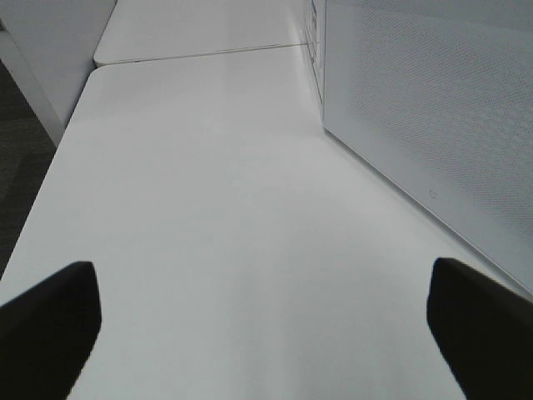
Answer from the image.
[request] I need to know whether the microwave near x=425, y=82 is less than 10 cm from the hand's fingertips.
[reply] no
